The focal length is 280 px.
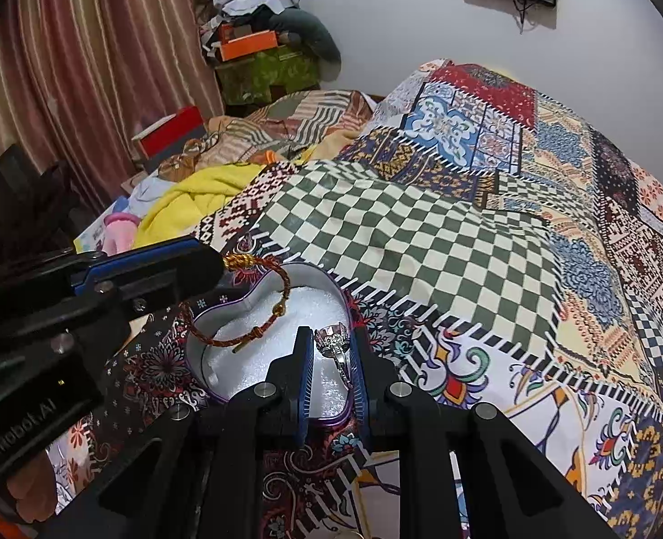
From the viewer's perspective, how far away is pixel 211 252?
9.8 cm

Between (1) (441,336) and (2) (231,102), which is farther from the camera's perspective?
(2) (231,102)

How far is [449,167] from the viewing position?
1.252 feet

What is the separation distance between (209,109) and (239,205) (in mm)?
1558

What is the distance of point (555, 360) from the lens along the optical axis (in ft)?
0.418

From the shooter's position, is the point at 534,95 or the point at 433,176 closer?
the point at 433,176

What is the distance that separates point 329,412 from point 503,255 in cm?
15.9

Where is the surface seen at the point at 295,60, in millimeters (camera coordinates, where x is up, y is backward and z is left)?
(1128, -1189, 188)

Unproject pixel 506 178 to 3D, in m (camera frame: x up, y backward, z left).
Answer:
(0.133, -0.338, -0.258)

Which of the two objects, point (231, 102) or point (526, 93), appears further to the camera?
point (231, 102)

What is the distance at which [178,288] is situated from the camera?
8.6 centimetres

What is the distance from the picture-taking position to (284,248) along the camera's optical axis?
0.712ft

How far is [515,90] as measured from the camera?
42.5cm

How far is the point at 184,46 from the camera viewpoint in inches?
41.10

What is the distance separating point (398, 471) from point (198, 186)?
0.411m

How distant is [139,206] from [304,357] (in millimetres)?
703

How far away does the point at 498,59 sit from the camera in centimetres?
80.8

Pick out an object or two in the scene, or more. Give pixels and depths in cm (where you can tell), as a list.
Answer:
- heart-shaped tin (335, 293): 16.9 cm
- silver ring (334, 340)
- patchwork bedspread (425, 240): 19.5 cm
- red-and-gold cord bracelet (263, 302)
